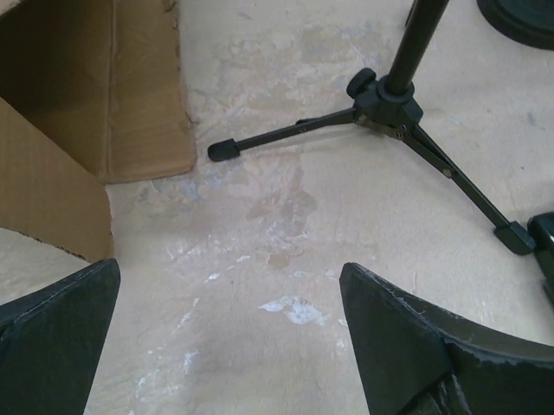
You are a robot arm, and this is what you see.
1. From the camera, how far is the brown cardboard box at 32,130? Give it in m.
0.181 m
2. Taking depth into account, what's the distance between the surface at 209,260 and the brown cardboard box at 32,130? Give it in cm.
12.7 cm
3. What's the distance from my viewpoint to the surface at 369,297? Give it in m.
0.117 m
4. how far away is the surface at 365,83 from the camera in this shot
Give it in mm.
249 mm
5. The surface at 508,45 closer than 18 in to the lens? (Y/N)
Y
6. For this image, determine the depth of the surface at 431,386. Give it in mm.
80 mm
